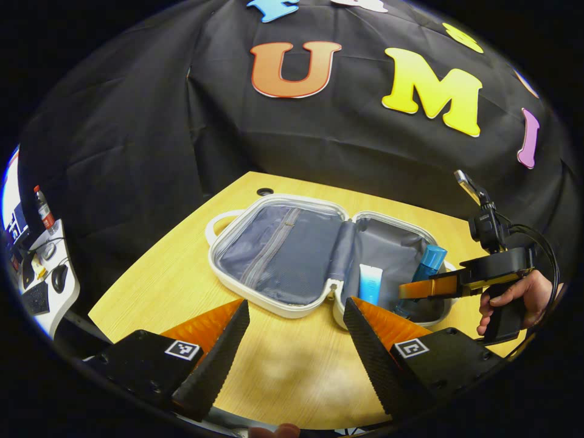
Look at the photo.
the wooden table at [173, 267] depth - 30.3 centimeters
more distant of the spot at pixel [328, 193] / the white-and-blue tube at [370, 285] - the spot at pixel [328, 193]
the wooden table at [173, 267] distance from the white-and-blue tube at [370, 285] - 36.4 centimeters
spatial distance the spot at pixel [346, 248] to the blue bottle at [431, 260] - 14.1 centimeters
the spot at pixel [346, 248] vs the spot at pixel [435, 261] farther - the spot at pixel [346, 248]
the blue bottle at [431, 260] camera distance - 21.7 centimeters
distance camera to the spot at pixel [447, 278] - 17.0 centimeters
